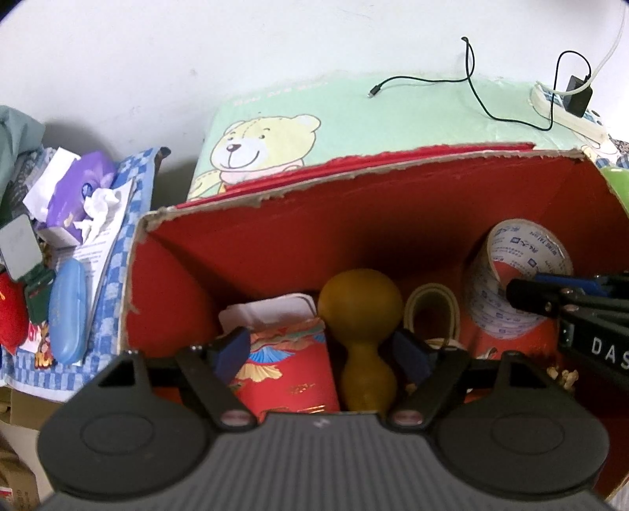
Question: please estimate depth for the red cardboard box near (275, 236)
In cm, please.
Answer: 17.0 cm

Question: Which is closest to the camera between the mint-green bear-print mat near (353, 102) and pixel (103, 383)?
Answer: pixel (103, 383)

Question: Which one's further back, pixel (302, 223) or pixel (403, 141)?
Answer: pixel (403, 141)

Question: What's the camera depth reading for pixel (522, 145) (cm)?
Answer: 14.3 cm

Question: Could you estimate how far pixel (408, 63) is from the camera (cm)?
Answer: 43.6 cm

